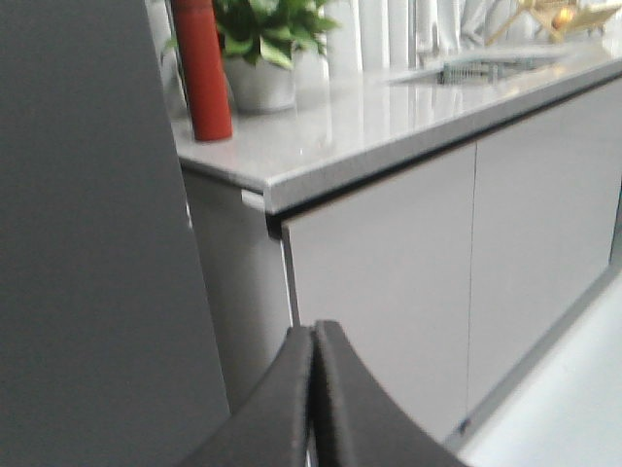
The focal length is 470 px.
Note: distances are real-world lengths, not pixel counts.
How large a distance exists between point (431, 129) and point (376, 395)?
82.0cm

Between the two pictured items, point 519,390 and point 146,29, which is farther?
point 519,390

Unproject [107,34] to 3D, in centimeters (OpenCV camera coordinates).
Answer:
(-18.7, -17.0, 43.4)

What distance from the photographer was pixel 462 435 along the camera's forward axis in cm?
128.5

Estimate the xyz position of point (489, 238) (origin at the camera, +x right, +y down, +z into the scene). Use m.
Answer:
(0.402, 0.036, 1.101)

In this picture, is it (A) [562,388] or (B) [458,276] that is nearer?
(B) [458,276]

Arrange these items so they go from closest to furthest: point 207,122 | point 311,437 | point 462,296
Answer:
point 311,437, point 207,122, point 462,296

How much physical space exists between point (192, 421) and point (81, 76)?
425mm

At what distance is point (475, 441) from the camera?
131.9 cm

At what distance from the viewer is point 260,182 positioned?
64.5 centimetres

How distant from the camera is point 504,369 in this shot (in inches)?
53.11

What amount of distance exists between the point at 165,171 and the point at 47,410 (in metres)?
0.267

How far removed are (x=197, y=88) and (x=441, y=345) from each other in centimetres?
73.6

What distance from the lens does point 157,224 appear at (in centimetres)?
51.3

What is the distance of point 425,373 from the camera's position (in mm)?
1030

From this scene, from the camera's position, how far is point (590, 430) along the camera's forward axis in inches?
52.02

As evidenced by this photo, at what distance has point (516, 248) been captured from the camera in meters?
1.218

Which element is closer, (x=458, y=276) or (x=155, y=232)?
(x=155, y=232)

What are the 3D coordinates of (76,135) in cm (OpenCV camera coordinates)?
(-21.7, -8.0, 43.7)

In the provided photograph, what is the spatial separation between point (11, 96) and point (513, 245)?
3.644 ft

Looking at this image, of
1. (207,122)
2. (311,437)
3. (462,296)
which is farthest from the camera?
(462,296)

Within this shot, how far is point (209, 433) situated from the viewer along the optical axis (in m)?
0.624

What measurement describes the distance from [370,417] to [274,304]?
26.89 inches
